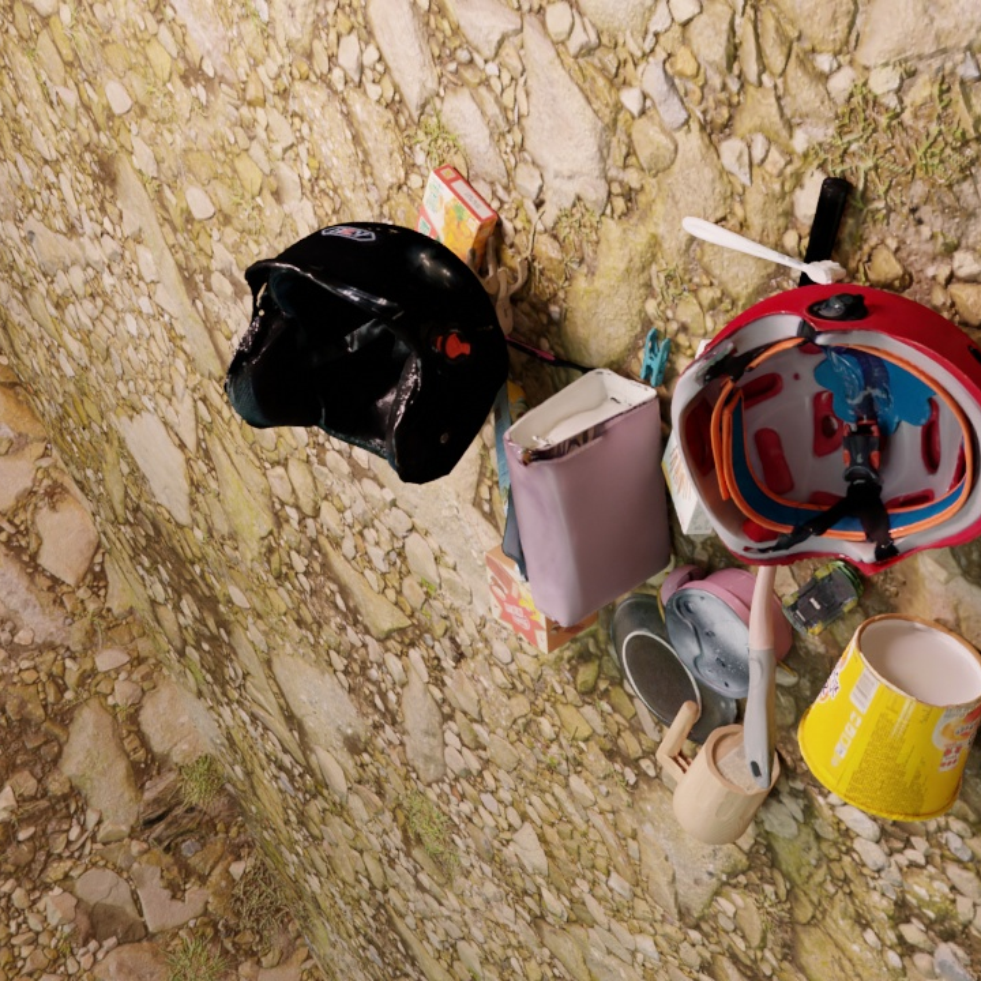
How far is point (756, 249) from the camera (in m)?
0.934
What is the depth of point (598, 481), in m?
1.107
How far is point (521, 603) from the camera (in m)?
1.320
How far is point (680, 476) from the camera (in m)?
1.049
